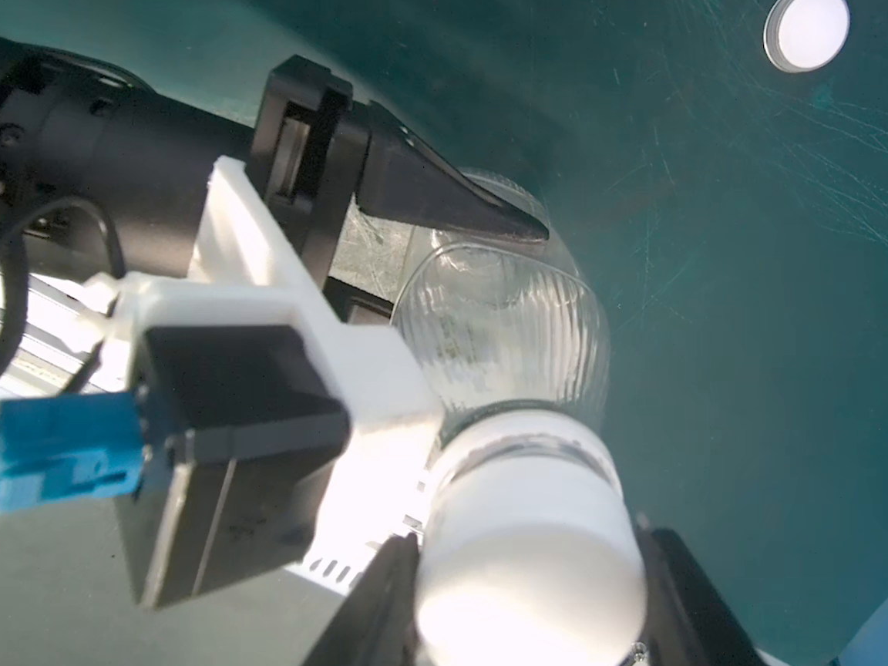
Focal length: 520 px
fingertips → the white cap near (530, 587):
15 mm
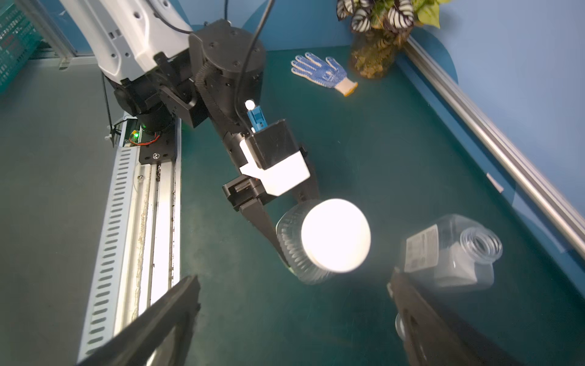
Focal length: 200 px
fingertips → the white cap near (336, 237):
32 mm
